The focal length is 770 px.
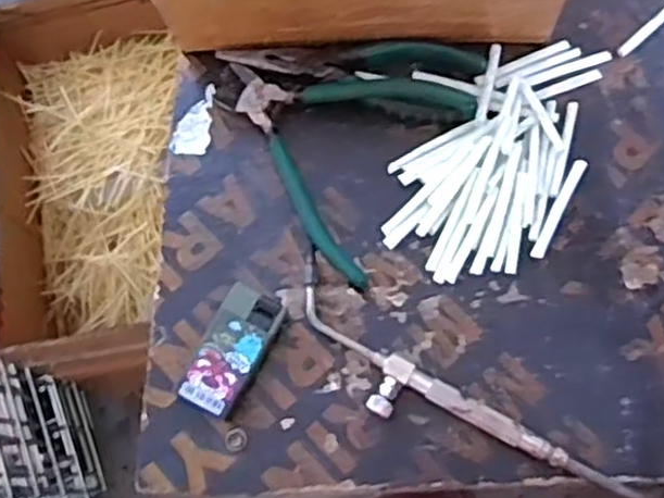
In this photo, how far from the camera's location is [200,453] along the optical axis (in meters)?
0.420

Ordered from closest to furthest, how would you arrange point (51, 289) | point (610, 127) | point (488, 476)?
point (488, 476) → point (610, 127) → point (51, 289)

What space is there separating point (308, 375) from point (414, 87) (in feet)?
0.578

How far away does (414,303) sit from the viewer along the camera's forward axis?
435mm

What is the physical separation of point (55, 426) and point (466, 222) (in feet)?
1.914

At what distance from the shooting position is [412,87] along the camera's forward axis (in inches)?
17.66

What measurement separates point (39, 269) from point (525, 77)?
0.577 meters

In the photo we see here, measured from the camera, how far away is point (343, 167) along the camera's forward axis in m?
0.461

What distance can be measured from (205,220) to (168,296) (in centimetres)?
4.8

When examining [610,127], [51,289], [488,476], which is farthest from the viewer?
[51,289]

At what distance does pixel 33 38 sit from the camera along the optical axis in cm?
88.2

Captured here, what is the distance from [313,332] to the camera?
0.433 metres

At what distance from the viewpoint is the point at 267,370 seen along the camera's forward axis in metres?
0.432

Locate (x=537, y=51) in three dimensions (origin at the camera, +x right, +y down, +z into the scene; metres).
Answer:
(0.131, -0.125, 0.476)

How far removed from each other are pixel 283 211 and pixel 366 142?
66 millimetres

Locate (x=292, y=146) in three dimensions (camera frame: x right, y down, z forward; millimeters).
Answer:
(-22, -62, 464)

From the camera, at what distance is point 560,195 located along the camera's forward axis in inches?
17.43

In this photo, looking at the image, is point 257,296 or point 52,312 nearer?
point 257,296

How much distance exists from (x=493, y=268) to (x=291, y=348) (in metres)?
0.122

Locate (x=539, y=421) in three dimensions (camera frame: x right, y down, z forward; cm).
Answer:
(11.2, 9.2, 41.1)

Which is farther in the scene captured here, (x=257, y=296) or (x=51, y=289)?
(x=51, y=289)

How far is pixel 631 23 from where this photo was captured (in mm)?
477
